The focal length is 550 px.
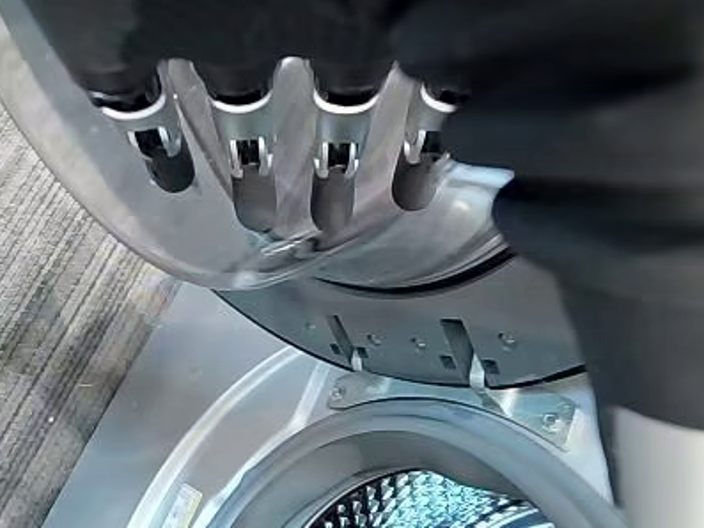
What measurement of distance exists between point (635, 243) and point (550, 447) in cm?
25.9

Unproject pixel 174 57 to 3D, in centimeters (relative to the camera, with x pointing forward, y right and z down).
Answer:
(8.2, -2.6, -3.0)

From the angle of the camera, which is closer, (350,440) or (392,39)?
(392,39)

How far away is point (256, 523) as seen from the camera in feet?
1.35

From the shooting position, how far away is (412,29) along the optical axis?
66 mm

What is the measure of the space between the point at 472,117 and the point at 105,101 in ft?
0.28

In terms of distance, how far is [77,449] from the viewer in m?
0.61

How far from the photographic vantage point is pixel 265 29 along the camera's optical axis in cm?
7.6

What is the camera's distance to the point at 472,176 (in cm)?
22.8

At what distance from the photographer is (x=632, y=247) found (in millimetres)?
66

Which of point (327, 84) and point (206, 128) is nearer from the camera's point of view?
point (327, 84)

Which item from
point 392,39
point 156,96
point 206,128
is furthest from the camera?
point 206,128

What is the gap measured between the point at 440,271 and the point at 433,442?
0.12m

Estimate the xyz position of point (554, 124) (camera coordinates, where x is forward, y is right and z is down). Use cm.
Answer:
(6.4, 2.2, -1.5)

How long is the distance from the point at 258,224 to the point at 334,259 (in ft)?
0.32

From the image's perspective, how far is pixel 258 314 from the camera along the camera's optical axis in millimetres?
403

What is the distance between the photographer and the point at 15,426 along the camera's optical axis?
57.7cm

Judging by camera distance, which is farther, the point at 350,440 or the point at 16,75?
the point at 350,440

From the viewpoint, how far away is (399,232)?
25.3 cm

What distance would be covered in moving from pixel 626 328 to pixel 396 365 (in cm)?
28.6

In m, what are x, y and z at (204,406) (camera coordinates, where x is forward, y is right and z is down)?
(0.475, -0.131, 0.127)

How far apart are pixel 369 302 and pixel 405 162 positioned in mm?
176

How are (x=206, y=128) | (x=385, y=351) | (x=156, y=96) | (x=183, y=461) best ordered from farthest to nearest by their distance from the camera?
(x=183, y=461) > (x=385, y=351) > (x=206, y=128) > (x=156, y=96)
